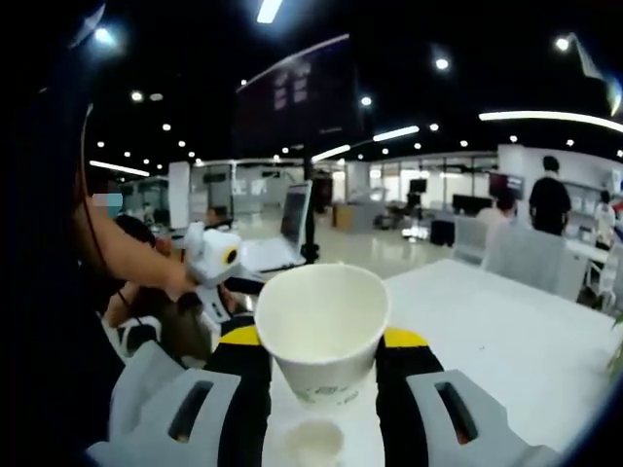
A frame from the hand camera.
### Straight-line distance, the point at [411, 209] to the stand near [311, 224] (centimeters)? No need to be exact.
504cm

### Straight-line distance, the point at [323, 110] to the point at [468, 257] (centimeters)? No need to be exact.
204cm

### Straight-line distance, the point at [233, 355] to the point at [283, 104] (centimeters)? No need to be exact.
70cm

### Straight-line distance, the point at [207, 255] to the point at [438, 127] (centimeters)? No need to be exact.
494cm

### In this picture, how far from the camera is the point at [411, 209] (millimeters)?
5140mm

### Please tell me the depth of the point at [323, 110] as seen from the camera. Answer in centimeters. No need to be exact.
50cm

